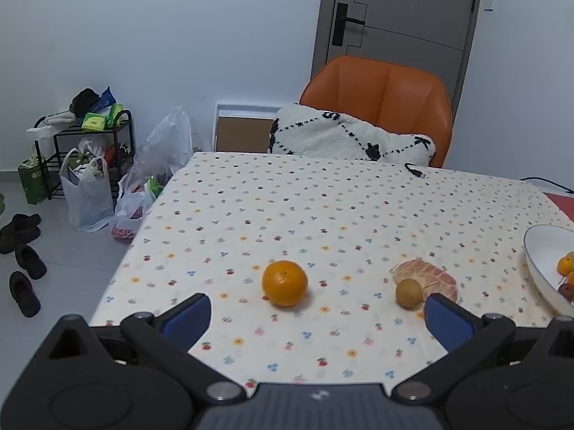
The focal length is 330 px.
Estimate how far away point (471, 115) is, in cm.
158.5
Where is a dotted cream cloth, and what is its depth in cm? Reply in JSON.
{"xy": [323, 207], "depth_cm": 41.7}
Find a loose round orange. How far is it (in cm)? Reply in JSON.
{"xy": [284, 283], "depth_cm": 25.5}
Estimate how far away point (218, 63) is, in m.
1.480
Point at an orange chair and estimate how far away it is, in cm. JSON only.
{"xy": [379, 98], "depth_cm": 96.5}
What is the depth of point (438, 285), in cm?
29.1
